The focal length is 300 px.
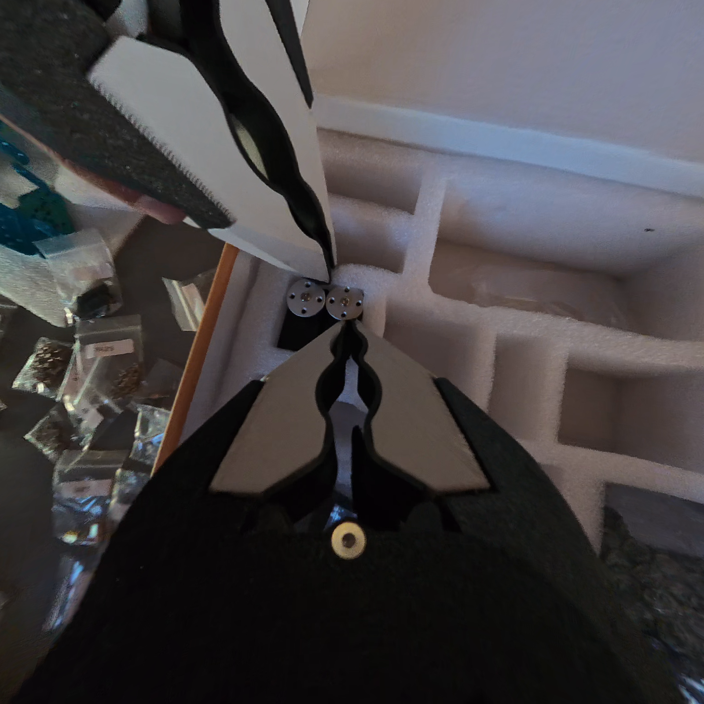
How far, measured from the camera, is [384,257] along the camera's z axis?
0.172m

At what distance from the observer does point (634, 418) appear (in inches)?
7.02

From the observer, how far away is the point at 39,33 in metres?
0.055

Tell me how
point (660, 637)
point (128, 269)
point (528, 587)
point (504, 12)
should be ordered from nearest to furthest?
1. point (528, 587)
2. point (660, 637)
3. point (504, 12)
4. point (128, 269)

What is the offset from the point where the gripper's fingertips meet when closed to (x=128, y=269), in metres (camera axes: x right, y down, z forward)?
(-0.168, -0.047, 0.070)

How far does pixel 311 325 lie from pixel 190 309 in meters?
0.118

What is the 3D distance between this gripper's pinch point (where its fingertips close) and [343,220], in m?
0.056

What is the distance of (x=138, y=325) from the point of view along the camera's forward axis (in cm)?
21.6

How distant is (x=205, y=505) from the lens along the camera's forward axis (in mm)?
61

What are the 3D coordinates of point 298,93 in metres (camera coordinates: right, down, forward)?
(-0.019, -0.092, 0.105)

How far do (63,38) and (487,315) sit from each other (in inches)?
6.23

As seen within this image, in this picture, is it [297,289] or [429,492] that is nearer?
[429,492]

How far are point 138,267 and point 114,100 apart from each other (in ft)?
0.630

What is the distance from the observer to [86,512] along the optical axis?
7.59 inches

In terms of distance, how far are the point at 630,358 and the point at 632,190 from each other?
0.082 metres

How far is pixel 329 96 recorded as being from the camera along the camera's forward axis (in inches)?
5.79

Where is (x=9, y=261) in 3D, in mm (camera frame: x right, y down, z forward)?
(-257, -68, 221)

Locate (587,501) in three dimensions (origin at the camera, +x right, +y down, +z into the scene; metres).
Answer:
(0.105, 0.067, 0.132)

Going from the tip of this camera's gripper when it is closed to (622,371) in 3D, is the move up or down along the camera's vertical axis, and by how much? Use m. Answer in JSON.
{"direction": "down", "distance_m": 0.026}

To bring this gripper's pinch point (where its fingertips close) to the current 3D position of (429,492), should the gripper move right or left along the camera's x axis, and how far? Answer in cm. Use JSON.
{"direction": "right", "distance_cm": 1.7}

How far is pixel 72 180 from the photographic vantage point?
0.212 m

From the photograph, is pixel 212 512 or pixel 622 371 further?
pixel 622 371

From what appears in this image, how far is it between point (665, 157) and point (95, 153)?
0.220 metres

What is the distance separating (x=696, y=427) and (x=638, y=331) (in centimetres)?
6.1

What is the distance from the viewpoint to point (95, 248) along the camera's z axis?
21.6 centimetres

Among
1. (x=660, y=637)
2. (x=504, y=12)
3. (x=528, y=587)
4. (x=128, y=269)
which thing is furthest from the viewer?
(x=128, y=269)
